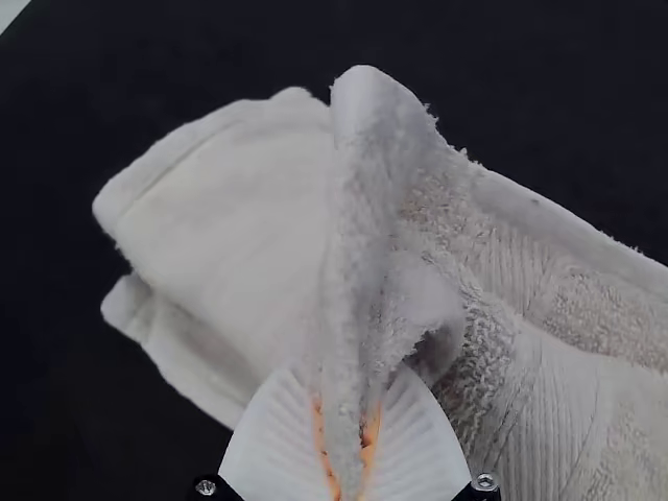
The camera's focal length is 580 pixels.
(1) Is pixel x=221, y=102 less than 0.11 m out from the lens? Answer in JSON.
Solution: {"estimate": false}
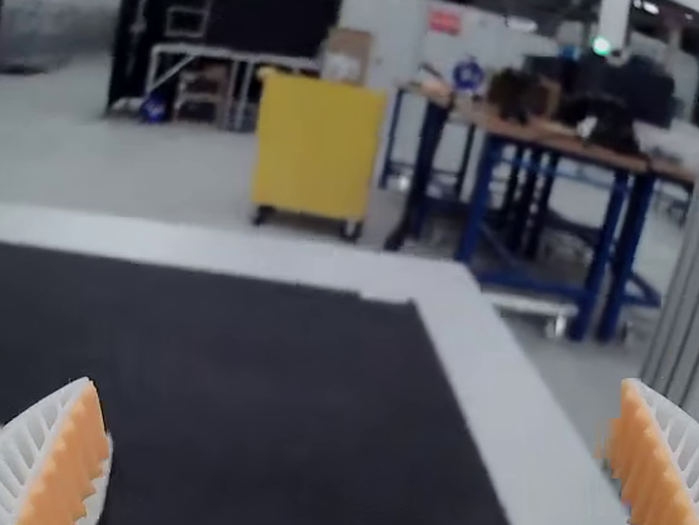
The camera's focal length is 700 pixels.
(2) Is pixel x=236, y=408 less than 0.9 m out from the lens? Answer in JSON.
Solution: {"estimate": true}
